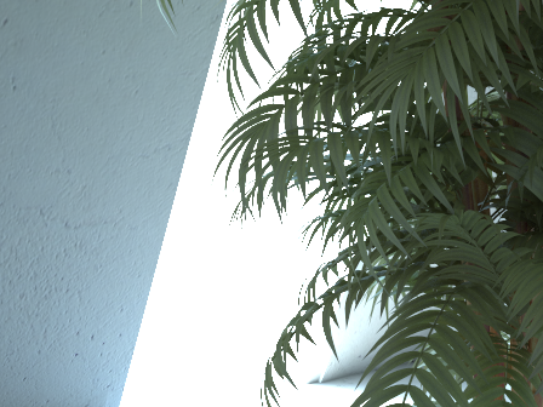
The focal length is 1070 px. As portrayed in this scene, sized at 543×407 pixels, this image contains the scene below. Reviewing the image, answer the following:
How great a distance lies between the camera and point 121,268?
276cm

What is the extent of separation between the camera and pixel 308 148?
3.94 feet

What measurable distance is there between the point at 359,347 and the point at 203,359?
55 cm

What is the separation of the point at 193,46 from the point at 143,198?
45cm

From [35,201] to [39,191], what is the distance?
3 cm

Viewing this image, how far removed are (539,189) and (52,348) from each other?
1.83 m

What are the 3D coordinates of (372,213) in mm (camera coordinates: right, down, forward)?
(120, 12, 1282)

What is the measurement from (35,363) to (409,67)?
194 centimetres

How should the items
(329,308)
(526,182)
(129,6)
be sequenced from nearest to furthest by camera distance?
1. (526,182)
2. (329,308)
3. (129,6)

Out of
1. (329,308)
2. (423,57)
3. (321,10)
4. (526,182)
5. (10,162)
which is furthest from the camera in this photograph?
(10,162)

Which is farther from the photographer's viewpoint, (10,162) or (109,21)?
(10,162)

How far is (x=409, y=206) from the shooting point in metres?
1.26

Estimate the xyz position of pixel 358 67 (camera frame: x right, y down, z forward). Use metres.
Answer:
(0.11, -0.17, 1.31)

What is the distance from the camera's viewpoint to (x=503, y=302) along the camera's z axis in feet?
4.58

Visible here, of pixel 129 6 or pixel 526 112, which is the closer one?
pixel 526 112

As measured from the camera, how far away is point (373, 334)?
3520 millimetres

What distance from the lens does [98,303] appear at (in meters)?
2.82

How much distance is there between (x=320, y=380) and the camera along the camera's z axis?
3554mm

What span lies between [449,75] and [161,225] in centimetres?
162

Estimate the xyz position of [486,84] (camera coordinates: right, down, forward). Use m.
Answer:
(0.28, -0.15, 1.39)

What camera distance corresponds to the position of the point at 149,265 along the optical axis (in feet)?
9.19

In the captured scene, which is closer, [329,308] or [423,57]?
[423,57]

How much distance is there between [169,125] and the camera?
8.15 ft
